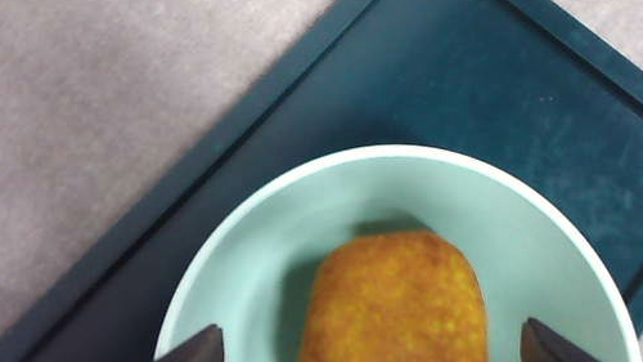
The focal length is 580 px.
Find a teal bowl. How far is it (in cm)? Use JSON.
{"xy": [212, 276], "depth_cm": 15.4}
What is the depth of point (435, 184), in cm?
17.0
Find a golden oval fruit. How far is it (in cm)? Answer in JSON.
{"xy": [391, 356], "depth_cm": 15.5}
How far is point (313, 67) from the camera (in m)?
0.224
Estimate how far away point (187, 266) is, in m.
0.203
